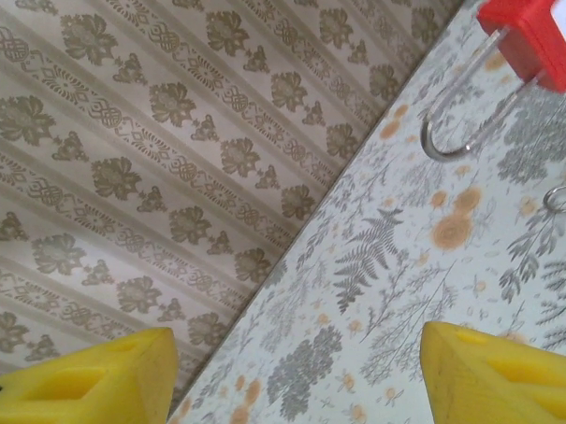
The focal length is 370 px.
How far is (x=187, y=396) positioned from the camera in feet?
2.028

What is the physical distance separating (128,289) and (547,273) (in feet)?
1.842

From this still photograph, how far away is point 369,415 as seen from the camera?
34.9cm

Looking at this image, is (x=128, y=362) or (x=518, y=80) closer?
(x=128, y=362)

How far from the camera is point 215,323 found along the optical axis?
0.663 m

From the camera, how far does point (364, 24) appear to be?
64.7 cm

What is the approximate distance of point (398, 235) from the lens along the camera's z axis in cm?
45.8

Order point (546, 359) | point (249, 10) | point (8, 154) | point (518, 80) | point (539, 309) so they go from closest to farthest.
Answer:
point (546, 359)
point (539, 309)
point (518, 80)
point (8, 154)
point (249, 10)

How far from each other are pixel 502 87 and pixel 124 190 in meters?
0.553

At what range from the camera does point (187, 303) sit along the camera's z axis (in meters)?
0.635

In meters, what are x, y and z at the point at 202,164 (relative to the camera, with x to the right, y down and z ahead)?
(-0.131, -0.077, 0.595)

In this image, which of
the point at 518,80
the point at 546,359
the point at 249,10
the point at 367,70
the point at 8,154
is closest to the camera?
the point at 546,359

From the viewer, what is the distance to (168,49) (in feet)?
1.774

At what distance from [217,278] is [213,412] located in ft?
0.686

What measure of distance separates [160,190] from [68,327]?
0.844ft

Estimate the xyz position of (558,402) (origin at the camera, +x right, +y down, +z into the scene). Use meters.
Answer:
(0.044, 0.031, 0.057)

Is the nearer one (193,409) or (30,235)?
(30,235)

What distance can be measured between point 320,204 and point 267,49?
0.277 meters

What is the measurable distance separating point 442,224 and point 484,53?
0.329m

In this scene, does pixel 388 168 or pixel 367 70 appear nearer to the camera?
pixel 388 168

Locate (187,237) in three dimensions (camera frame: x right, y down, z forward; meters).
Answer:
(-0.159, 0.043, 0.611)

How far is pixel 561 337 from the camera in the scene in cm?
26.8

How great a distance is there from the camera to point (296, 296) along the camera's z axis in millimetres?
548
